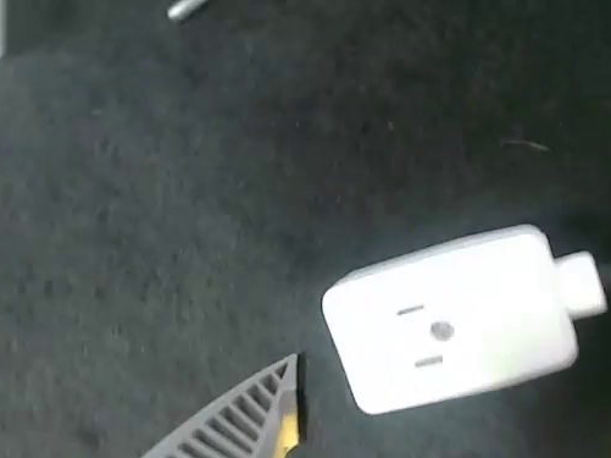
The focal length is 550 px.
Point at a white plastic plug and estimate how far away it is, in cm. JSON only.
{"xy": [471, 314], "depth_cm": 11.5}
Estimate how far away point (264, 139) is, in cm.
14.4
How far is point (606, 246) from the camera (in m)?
0.125
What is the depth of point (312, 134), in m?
0.140
